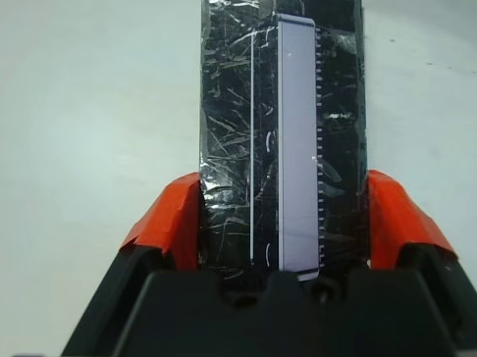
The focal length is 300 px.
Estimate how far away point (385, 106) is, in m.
0.19
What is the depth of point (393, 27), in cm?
23.1
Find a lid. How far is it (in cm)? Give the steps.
Position in the image: (281, 106)
Opposite edges: (201, 135), (364, 130)
Span in the image = sqrt((364 - 201)^2 + (135 - 130)^2) = 163 px
True span ≈ 6.5 cm
Distance from the camera = focal length * true span / span in the image = 300 * 6.5 / 163 = 12.0 cm
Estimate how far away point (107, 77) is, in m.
0.17
